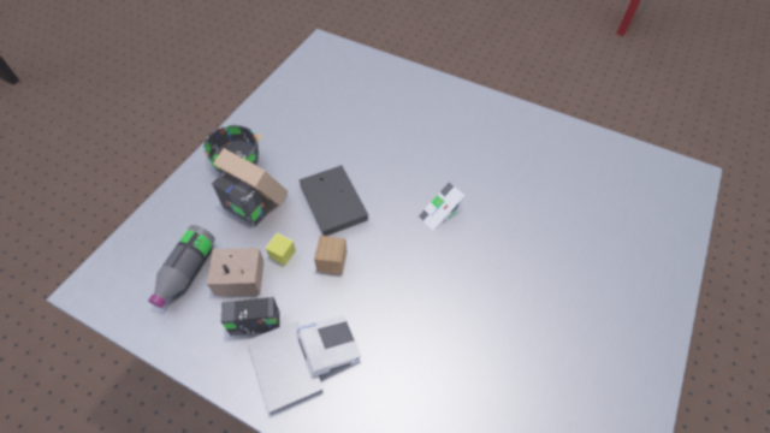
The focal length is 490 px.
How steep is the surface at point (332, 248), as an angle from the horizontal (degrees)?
0

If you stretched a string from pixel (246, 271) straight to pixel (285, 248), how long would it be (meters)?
0.089

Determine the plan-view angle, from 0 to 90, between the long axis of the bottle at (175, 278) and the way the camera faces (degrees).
19

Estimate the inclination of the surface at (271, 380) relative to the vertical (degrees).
90

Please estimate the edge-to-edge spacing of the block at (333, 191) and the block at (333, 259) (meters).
0.028

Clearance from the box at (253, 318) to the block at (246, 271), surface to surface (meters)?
0.041

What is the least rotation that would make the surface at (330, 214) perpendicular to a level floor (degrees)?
90

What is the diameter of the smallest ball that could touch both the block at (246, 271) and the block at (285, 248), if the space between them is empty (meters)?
0.011

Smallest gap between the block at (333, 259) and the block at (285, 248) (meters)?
0.052

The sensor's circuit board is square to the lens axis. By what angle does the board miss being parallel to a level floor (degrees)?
34

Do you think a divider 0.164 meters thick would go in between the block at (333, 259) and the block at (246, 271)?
no

